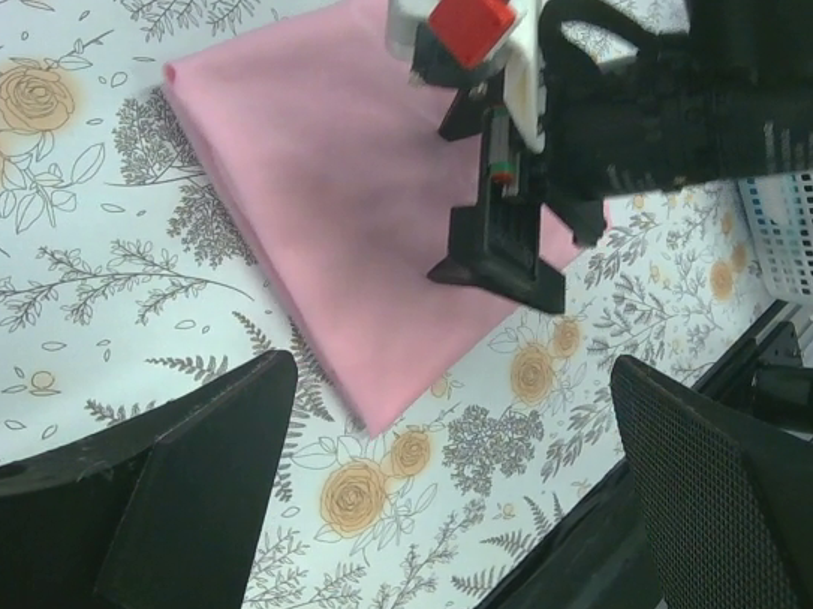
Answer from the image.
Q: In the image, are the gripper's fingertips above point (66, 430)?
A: Yes
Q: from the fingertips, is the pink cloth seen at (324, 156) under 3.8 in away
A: No
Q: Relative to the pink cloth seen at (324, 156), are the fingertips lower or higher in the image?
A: Lower
